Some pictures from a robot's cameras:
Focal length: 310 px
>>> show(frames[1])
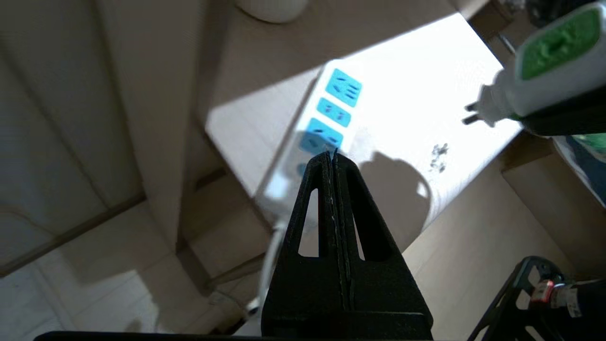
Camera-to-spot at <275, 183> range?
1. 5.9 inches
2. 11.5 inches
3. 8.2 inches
2
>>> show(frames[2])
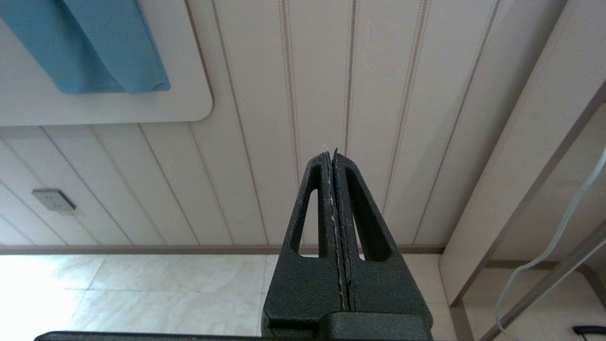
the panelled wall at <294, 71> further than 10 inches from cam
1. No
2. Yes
2
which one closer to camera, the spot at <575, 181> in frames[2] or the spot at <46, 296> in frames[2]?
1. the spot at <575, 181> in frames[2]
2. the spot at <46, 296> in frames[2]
1
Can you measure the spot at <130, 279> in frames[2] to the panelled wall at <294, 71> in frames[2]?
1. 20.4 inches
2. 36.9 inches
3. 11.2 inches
2
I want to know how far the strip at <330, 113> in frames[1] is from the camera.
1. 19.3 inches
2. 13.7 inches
2
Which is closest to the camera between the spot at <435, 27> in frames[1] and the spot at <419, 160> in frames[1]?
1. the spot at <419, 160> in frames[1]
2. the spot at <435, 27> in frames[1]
1
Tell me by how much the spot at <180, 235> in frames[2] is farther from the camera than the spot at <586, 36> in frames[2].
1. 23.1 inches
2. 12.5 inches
1
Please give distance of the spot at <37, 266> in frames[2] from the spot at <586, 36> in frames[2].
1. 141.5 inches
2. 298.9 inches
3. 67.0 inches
3
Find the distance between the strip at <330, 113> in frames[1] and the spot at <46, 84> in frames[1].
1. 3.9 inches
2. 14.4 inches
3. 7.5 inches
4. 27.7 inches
2
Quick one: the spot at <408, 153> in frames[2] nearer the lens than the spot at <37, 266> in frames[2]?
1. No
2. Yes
2
